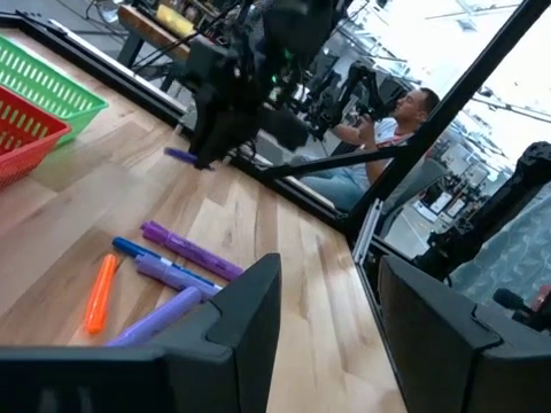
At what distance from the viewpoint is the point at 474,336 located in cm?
6.0

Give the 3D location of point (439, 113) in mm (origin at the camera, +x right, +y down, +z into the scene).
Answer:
(325, -186, 714)

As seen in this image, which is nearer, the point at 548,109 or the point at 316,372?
the point at 316,372

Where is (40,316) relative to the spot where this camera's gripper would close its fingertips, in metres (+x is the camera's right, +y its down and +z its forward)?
(-0.183, 0.057, 0.163)

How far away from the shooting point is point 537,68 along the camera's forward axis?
3739 millimetres

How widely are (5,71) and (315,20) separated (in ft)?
1.256

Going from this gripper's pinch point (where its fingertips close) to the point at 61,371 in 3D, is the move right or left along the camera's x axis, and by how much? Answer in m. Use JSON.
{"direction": "left", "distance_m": 0.038}

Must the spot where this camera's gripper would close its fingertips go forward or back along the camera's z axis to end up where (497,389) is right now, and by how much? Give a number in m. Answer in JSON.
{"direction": "back", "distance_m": 0.056}

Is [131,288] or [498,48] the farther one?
[498,48]

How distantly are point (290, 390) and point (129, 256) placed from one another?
0.203 m

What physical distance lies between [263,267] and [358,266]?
0.671 metres

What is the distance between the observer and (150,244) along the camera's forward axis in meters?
0.408

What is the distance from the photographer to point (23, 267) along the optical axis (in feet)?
0.968

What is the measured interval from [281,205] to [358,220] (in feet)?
0.612

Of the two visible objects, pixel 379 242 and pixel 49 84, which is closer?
pixel 49 84

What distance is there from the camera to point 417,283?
0.083 metres

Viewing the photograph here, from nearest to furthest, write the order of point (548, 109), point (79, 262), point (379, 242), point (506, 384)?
1. point (506, 384)
2. point (79, 262)
3. point (379, 242)
4. point (548, 109)

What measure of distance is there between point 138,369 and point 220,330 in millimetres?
28

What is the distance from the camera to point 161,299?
0.350 metres

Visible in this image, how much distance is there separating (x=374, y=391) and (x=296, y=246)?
27.1cm

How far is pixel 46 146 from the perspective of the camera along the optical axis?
0.358m

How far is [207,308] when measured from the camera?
0.071 meters

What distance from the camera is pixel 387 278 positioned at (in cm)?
9.6

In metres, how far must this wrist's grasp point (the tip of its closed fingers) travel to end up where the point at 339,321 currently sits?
0.430

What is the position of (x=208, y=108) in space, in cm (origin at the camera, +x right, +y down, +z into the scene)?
(-7.6, -11.2, 43.2)

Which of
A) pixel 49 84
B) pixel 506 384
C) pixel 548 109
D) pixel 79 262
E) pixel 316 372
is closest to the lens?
pixel 506 384

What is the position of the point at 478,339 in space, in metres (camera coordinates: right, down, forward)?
(0.034, 0.022, 0.059)
